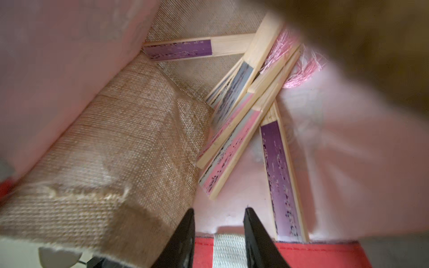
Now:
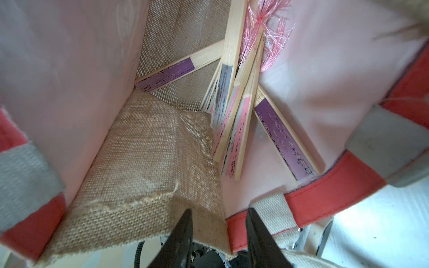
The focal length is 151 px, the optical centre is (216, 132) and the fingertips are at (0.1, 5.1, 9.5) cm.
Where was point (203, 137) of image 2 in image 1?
[196, 132]
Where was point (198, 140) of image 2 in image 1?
[188, 134]
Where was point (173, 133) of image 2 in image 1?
[160, 119]
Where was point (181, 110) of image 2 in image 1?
[185, 94]
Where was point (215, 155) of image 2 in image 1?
[200, 159]
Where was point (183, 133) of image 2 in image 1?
[173, 122]
